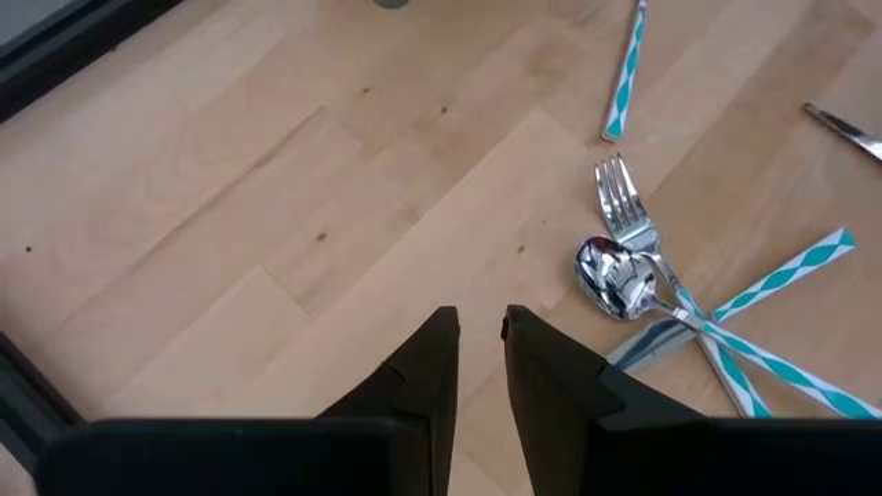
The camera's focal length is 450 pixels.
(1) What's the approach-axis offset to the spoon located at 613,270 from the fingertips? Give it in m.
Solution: 0.134 meters
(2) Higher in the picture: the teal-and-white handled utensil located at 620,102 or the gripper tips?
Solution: the teal-and-white handled utensil located at 620,102
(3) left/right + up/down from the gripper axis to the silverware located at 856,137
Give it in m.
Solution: right by 0.282 meters, then up by 0.026 meters
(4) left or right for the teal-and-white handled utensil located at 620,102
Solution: right
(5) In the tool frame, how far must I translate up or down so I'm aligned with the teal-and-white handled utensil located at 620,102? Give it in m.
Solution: up by 0.048 meters
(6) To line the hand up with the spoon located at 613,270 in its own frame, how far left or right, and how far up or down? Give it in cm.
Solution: right by 8.4 centimeters, then down by 3.9 centimeters
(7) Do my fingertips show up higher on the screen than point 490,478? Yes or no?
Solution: yes
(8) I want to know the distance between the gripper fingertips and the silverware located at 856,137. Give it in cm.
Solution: 36.4 centimeters
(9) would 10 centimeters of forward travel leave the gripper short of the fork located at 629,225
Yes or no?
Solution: yes
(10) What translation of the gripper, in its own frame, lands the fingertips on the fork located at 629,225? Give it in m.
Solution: right by 0.102 meters, then down by 0.022 meters, then forward by 0.166 meters
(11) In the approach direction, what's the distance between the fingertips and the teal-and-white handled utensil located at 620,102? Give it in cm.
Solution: 21.7 centimeters
